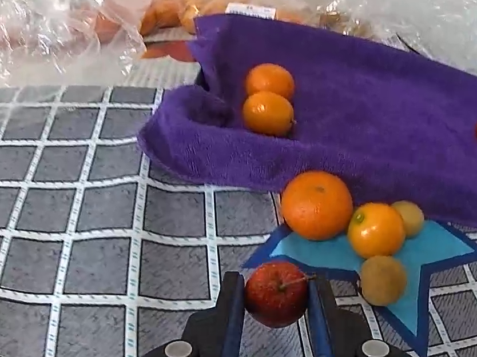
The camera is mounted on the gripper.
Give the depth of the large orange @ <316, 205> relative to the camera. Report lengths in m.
0.190 m
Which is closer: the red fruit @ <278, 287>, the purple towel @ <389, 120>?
The red fruit
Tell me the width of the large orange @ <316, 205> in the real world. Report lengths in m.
0.040 m
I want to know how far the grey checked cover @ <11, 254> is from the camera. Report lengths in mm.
156 mm
